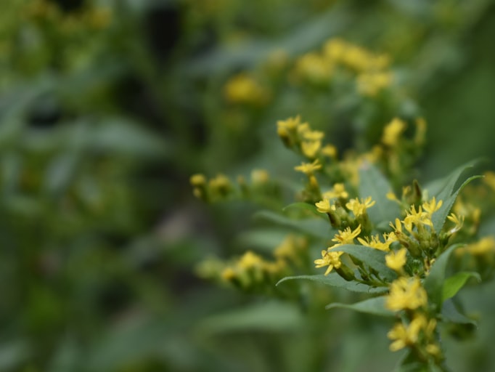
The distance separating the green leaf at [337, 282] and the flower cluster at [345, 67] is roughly 6.6 in.
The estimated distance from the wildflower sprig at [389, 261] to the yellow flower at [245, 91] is 7.8 in.
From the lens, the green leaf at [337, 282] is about 11.9 in away.
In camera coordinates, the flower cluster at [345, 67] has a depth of 17.7 in.
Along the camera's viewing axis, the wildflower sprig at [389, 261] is 11.6 in out.
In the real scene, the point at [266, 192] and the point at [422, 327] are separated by 4.0 in, point to point.
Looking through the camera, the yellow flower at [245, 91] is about 18.6 in away.
